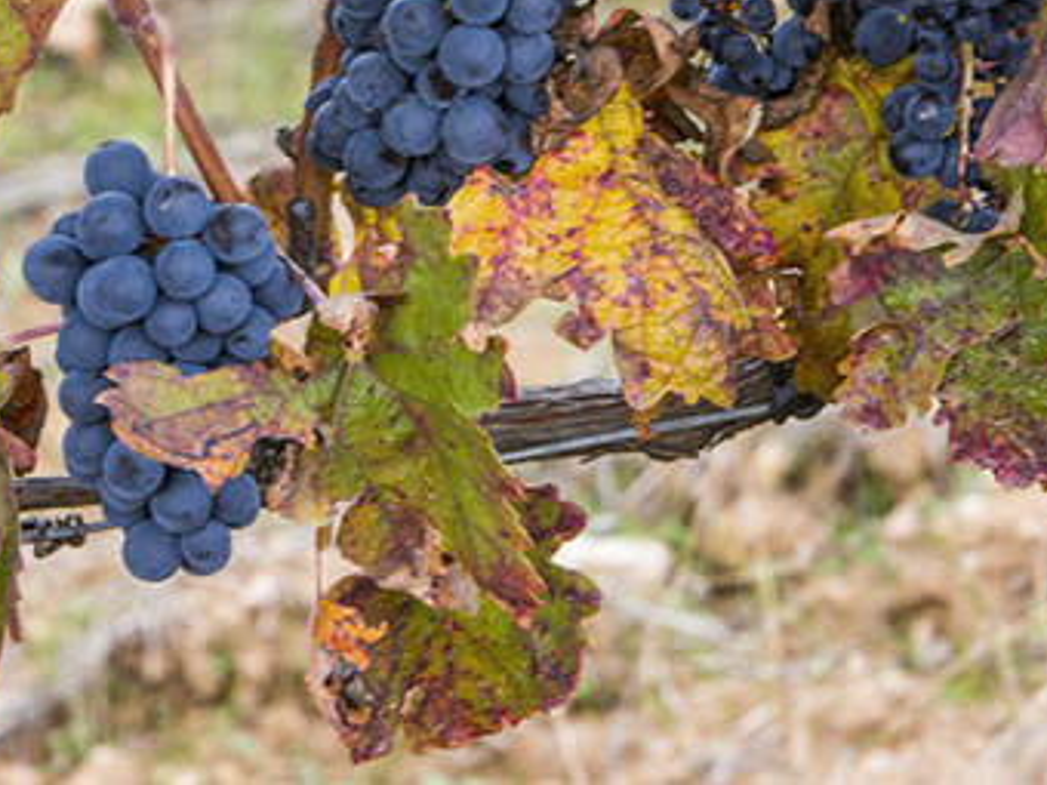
Please estimate the real-world length of the yellow vine leaf at column 626, row 260, taking its longest visible dimension. -> 8.7 cm
For a 3 cm opening, is the grape bunch at column 161, row 318 narrow enough? -> Nope
At what distance from the camera does the grape bunch at column 161, row 318 appear? -> 79.5 cm
From the image, estimate how long the grape bunch at column 161, row 318 really is. -> 10.1 cm
